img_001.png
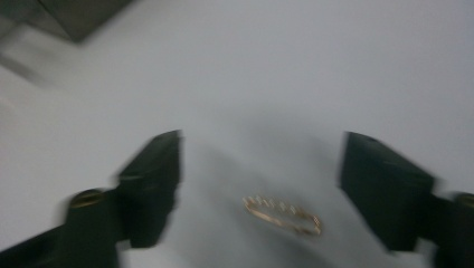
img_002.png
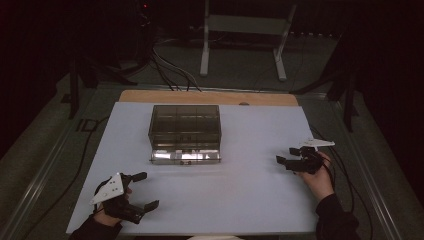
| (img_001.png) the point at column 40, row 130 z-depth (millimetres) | 180 |
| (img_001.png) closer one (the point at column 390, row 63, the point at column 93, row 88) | point at column 390, row 63 |
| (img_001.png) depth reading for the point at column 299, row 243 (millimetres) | 118 |
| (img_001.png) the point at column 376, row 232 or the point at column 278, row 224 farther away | point at column 278, row 224 |
